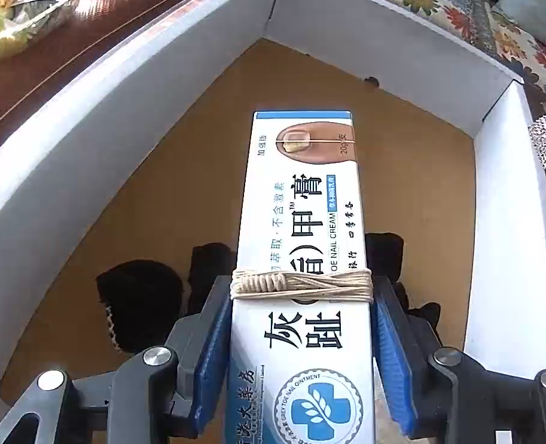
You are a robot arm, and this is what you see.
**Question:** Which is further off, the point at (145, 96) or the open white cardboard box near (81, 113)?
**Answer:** Of the point at (145, 96) and the open white cardboard box near (81, 113), the one farther from the camera is the point at (145, 96).

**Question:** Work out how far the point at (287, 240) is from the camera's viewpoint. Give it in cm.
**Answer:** The point at (287, 240) appears at a camera distance of 12.0 cm.

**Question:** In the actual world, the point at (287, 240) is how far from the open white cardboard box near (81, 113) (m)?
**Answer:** Straight-line distance, the point at (287, 240) to the open white cardboard box near (81, 113): 0.142 m.

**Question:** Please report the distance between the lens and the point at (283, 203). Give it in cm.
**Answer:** The point at (283, 203) is at a depth of 12.8 cm.

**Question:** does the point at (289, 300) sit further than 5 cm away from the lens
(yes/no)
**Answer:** Yes.

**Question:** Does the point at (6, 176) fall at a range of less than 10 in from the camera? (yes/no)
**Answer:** Yes.

